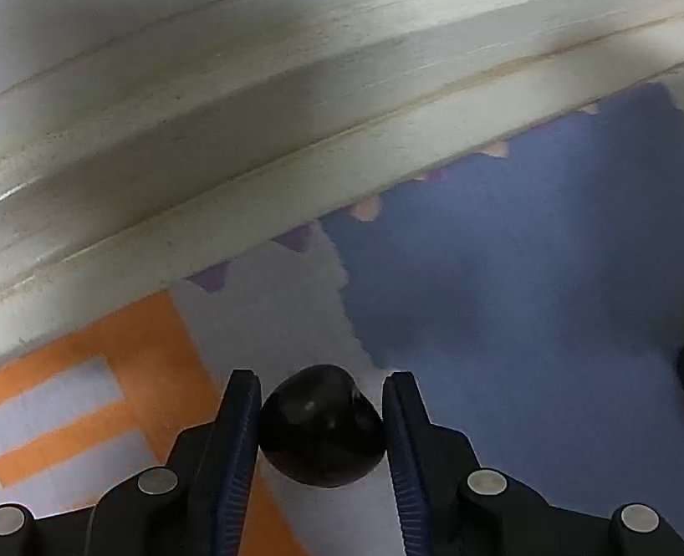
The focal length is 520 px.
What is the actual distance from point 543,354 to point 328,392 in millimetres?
73

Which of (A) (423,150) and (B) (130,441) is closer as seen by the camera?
(B) (130,441)

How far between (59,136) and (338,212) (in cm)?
8.0

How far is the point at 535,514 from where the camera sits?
0.069m

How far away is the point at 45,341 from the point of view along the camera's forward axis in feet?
0.415

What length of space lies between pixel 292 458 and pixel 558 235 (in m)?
0.107

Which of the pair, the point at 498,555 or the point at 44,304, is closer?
the point at 498,555

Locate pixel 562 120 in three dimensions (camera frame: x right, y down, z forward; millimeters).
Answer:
(80, -56, 167)

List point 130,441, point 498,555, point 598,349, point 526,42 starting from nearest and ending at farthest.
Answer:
point 498,555, point 130,441, point 598,349, point 526,42

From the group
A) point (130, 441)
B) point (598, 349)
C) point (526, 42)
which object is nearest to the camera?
point (130, 441)

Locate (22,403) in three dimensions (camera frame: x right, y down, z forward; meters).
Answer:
(-0.089, 0.036, 0.121)

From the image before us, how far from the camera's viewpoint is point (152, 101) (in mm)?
116

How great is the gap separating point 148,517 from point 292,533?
0.208 ft

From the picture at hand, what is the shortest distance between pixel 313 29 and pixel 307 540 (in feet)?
0.438

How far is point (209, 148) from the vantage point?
0.136 m

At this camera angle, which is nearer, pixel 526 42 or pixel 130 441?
pixel 130 441

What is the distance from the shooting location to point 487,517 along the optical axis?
0.233ft

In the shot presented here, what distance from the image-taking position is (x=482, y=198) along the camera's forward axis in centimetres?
15.4

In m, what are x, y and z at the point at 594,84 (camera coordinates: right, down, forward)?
(0.101, -0.075, 0.175)

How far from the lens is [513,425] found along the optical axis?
0.441ft

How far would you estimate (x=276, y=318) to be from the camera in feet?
0.447

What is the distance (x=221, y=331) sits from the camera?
134mm

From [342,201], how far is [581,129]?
95mm
